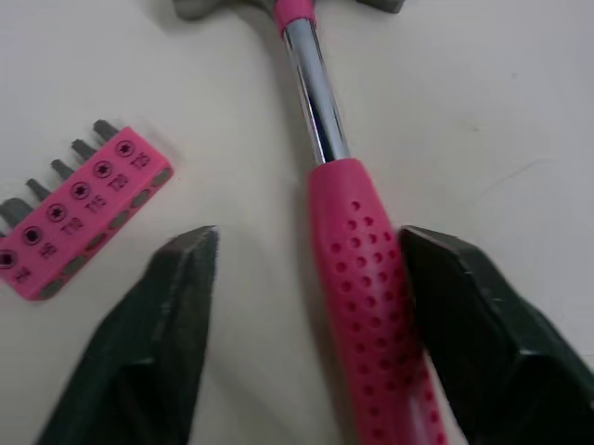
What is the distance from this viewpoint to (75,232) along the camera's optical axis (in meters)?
0.092

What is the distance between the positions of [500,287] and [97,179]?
0.098 metres

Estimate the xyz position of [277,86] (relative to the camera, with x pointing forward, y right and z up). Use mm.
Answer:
(107, -6, 40)

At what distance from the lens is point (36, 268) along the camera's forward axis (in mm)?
90

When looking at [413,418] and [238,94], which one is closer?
[413,418]

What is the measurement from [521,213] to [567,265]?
18 mm

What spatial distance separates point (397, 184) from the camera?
99 mm

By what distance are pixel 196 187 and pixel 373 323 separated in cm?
5.9

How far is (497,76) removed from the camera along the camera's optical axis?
0.111 metres

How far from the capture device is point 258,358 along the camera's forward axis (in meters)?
0.090

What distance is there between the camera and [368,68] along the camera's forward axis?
0.108 m

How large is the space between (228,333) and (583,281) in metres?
0.095

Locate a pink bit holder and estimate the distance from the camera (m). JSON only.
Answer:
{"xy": [78, 209], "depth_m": 0.094}

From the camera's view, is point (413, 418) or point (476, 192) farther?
point (476, 192)

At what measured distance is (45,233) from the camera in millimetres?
92

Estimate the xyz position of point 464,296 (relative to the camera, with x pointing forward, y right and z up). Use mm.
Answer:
(67, 31, -14)

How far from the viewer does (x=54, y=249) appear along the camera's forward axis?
9.1 cm

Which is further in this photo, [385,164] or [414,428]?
[385,164]
